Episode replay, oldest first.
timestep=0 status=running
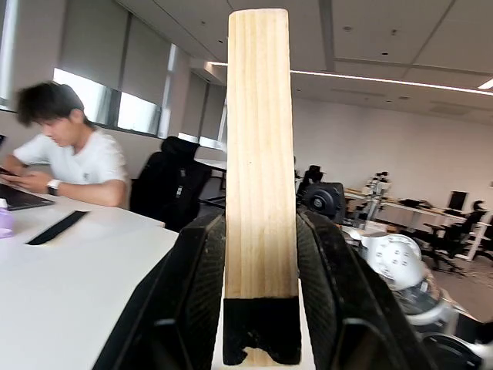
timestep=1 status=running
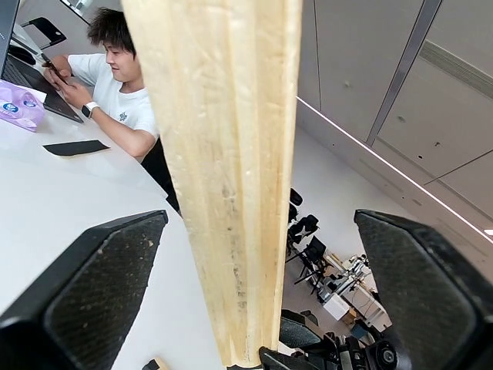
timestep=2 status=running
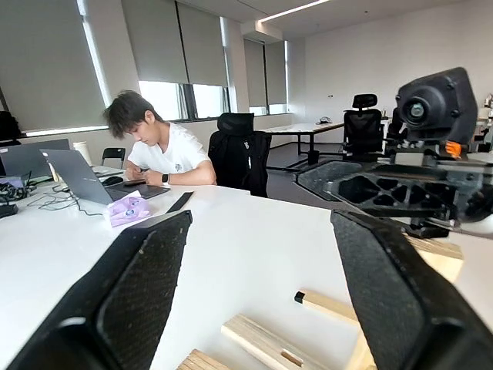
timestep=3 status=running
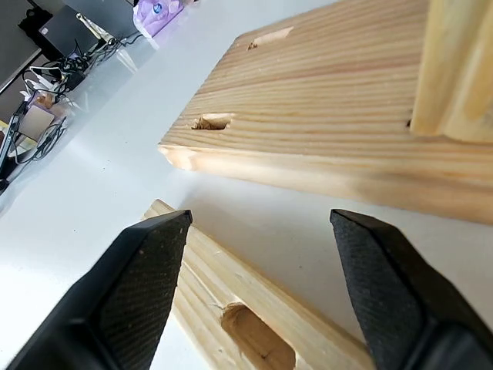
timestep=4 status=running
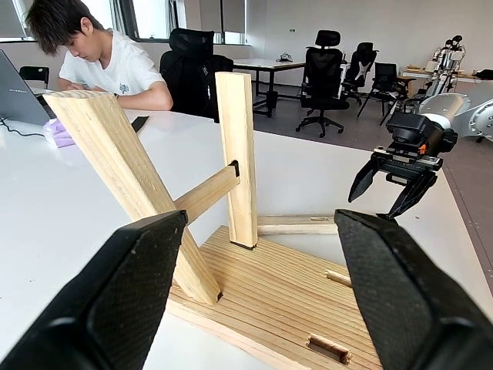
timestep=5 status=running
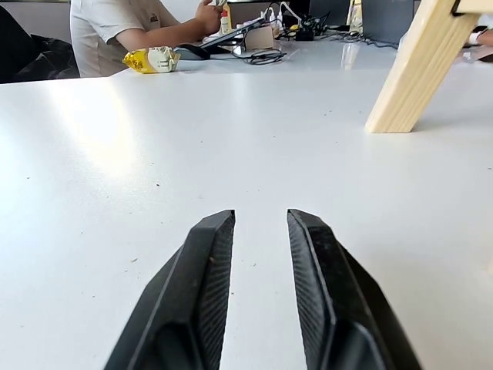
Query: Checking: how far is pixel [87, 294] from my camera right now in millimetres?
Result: 107 mm
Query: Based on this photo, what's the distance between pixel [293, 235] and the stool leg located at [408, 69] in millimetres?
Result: 176 mm
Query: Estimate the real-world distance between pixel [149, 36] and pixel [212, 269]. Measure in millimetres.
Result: 892 mm
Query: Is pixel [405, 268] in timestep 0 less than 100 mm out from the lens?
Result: No
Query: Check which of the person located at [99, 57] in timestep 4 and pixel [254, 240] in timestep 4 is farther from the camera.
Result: The person located at [99, 57] in timestep 4
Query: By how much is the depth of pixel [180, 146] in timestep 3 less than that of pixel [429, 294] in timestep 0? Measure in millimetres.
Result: 114 mm
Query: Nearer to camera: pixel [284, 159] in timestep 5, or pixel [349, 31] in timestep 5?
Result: Pixel [284, 159] in timestep 5
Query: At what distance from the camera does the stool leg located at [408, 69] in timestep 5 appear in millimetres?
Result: 176 mm
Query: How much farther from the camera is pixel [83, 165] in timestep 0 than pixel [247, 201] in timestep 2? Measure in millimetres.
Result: 225 mm
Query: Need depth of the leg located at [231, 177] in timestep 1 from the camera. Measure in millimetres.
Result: 81 mm
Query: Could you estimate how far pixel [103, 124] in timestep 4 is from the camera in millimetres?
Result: 124 mm
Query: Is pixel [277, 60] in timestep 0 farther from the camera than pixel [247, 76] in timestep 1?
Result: Yes
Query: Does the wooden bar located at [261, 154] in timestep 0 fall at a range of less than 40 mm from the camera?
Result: No
